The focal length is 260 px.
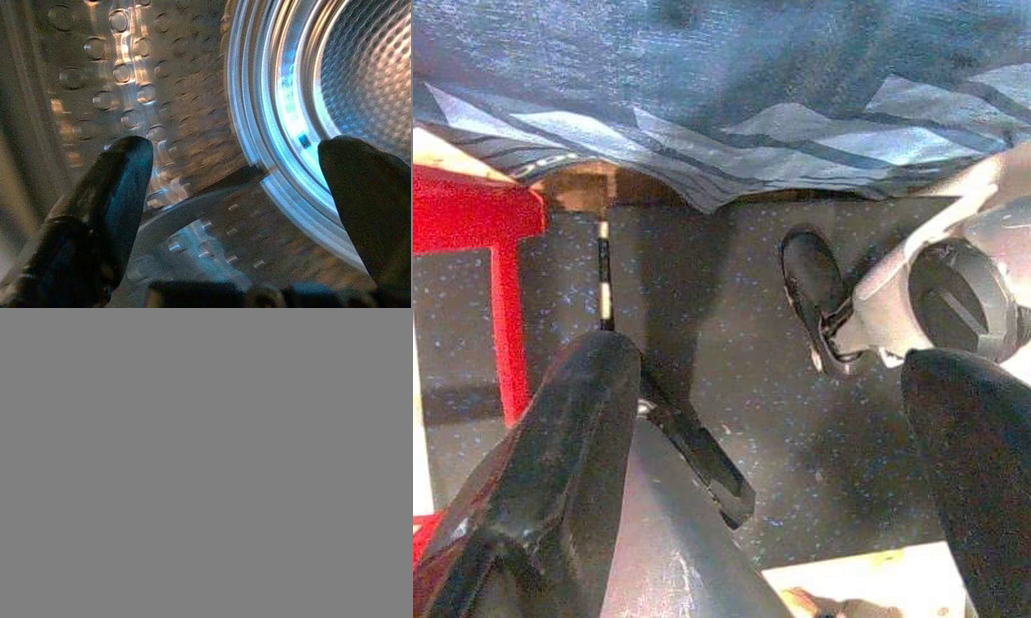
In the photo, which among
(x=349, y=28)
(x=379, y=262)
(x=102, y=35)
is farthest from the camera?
(x=349, y=28)

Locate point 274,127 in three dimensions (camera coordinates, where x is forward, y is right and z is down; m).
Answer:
(0.479, 0.126, -0.043)

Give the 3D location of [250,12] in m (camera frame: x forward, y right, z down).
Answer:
(0.411, 0.072, -0.222)

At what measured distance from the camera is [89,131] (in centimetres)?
29.1

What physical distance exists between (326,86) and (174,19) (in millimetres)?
279

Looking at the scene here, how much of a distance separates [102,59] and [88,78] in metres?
0.030

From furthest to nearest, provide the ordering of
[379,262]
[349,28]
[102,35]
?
[349,28] > [102,35] > [379,262]

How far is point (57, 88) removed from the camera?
9.87 inches

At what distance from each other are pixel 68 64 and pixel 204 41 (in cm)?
22.1

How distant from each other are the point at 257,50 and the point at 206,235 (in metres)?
0.316

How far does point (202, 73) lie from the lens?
0.432 m

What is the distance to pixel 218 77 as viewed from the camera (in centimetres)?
45.0

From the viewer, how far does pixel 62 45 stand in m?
0.245

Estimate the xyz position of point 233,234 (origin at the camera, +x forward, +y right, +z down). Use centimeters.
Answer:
(43.4, 4.7, 13.9)

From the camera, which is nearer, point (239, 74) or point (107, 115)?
point (107, 115)

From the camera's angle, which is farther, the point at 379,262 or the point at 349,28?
the point at 349,28

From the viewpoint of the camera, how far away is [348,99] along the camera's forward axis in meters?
0.441

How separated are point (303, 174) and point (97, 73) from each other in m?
0.380

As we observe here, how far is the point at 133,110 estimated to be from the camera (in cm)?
34.9

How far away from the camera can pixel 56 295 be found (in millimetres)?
57

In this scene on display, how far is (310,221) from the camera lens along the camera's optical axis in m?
0.463

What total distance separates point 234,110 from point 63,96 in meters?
0.289

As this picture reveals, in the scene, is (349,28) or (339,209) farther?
(349,28)
